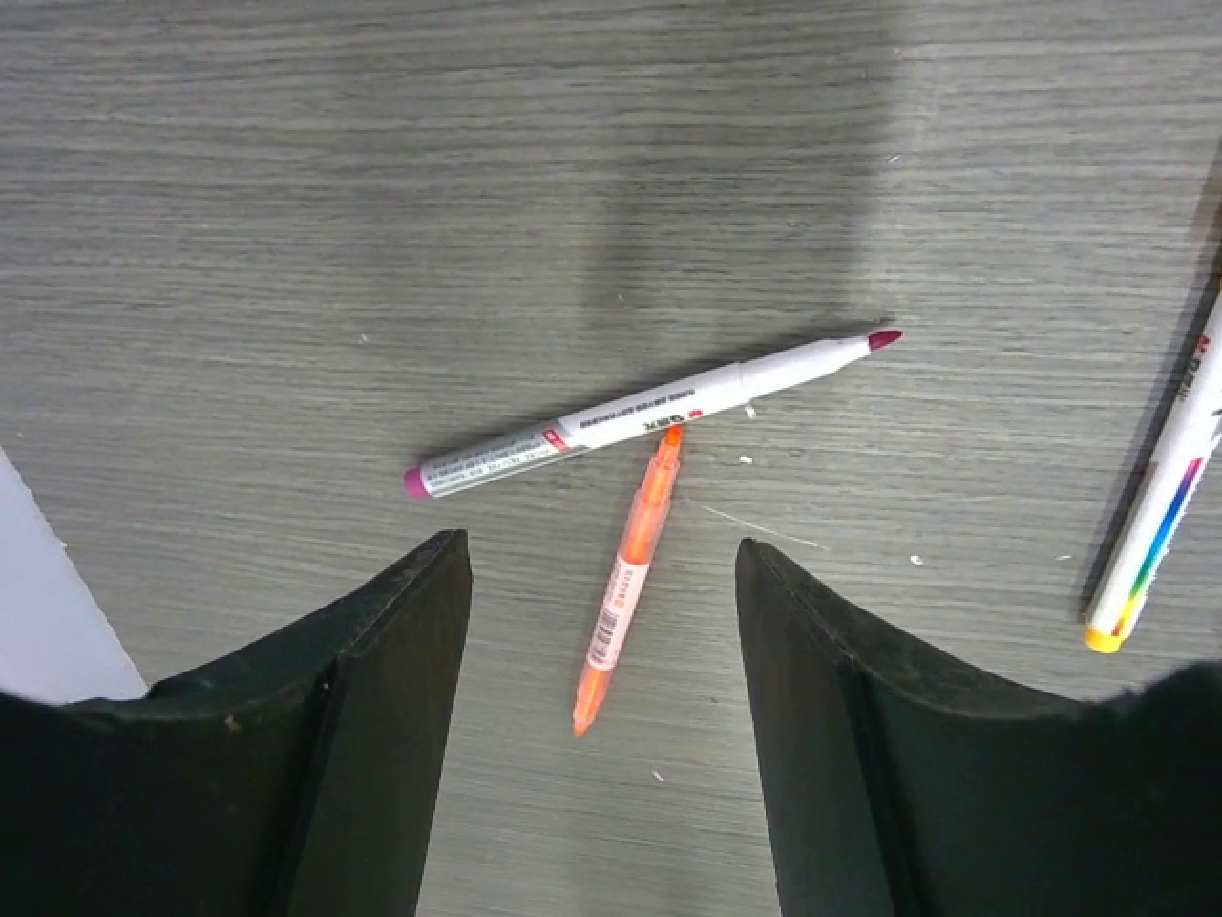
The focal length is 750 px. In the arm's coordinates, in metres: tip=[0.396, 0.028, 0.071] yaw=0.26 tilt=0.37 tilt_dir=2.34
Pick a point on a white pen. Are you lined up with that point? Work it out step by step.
White pen: at (1190, 438)
Spot straight below the gripper: (636, 436)
Gap right in the picture ~ 0.121 m
Gap up in the picture ~ 0.015 m
Picture right, in the arm's axes = (cos(yaw), sin(yaw)) = (cos(0.26), sin(0.26)) = (0.966, 0.257)
Picture up, in the arm's axes = (-sin(yaw), cos(yaw)) = (-0.257, 0.966)
Move = gap right * picture right + gap up * picture up = 0.121 * (0.966, 0.257) + 0.015 * (-0.257, 0.966) = (0.113, 0.046) m
New position = tip + move = (0.396, 0.028) + (0.113, 0.046) = (0.509, 0.074) m
Distance to move = sqrt(0.113**2 + 0.046**2) = 0.122 m
Lined up (within 0.02 m)? 0.122 >= 0.02, so no
